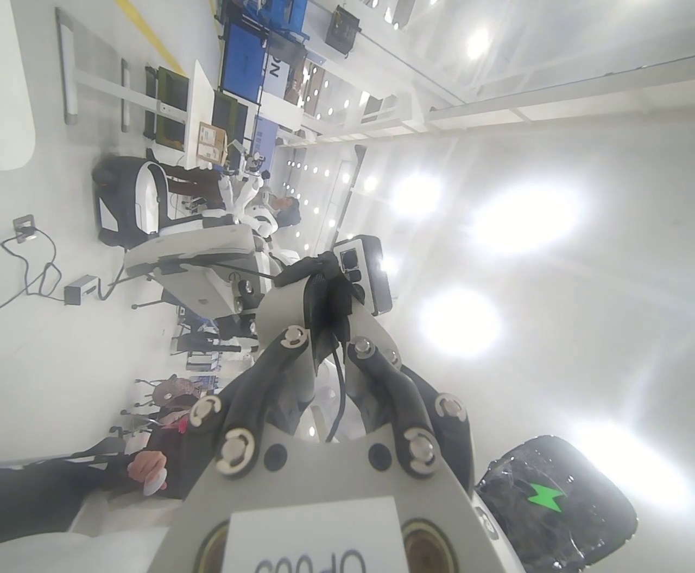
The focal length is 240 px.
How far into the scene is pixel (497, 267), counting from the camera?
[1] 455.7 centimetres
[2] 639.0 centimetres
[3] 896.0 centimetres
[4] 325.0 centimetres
4
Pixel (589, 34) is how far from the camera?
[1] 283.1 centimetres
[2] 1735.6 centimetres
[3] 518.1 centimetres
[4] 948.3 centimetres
1
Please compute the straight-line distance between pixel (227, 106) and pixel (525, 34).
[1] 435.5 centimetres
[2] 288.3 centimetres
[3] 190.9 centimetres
1
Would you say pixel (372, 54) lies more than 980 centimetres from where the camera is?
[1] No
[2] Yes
1
